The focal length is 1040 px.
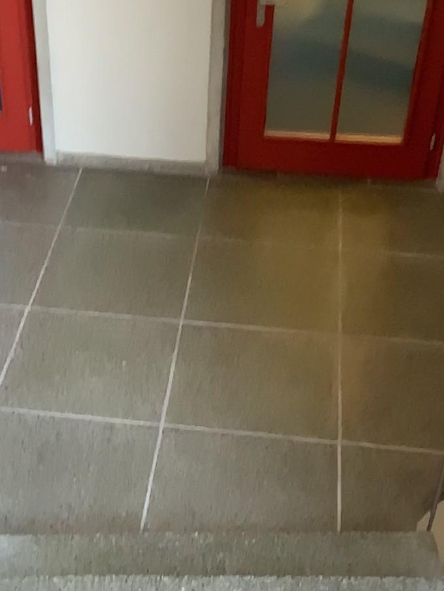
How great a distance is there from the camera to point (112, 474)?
4.01 metres

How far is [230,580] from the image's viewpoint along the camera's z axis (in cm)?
337

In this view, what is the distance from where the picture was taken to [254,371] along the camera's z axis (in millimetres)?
4513

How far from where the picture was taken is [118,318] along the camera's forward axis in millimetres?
4780

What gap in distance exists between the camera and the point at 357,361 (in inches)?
179

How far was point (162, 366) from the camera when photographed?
4522 mm

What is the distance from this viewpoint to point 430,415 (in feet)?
14.2

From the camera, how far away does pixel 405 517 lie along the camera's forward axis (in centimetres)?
397

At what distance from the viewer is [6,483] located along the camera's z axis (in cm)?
392
